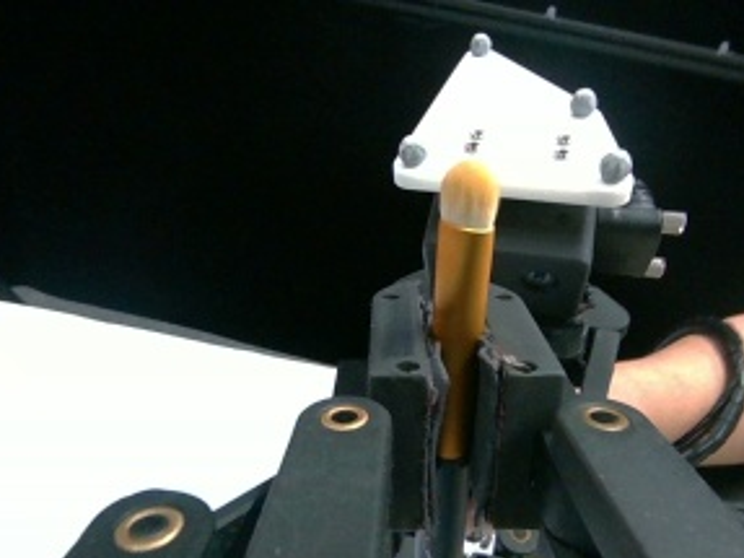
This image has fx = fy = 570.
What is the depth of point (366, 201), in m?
1.233
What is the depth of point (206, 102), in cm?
118.2
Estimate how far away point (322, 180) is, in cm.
122.6
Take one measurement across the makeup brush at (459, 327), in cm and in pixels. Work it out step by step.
Physical size ≈ 4.9 cm
Edges: (449, 458), (472, 161)
Size in the image = √((472 - 449)² + (458 - 161)²) = 298 px
